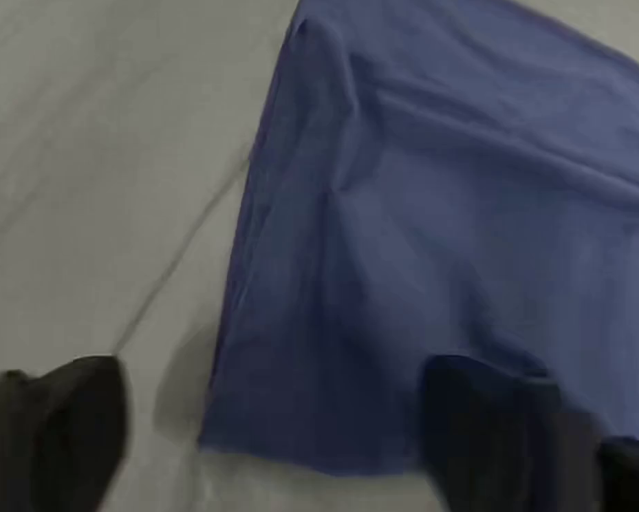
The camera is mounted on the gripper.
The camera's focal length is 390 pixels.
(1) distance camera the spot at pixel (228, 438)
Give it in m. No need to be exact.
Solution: 0.12
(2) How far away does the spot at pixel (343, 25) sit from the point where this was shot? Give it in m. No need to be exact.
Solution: 0.21
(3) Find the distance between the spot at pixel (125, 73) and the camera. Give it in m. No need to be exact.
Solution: 0.16
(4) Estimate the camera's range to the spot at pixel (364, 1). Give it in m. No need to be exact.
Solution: 0.22
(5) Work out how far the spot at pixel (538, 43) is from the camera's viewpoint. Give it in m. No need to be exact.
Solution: 0.25
